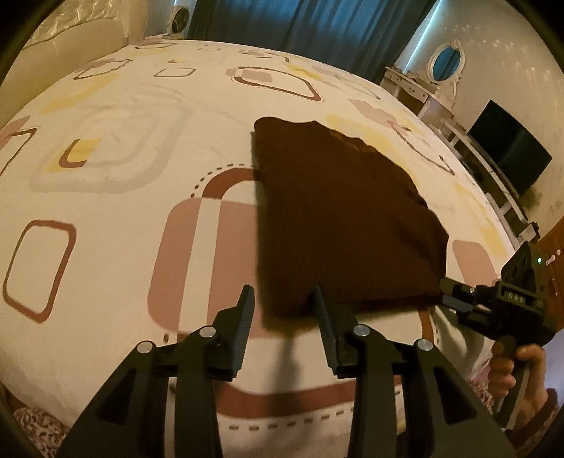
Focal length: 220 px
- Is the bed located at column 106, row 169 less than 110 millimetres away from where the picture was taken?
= Nope
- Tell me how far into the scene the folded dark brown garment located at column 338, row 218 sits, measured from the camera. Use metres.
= 0.163
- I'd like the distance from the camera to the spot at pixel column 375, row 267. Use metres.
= 0.150
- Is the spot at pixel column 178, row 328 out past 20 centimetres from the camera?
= Nope
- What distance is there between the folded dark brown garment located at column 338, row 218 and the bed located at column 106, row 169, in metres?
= 0.251
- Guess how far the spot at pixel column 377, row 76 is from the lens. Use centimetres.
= 220.2
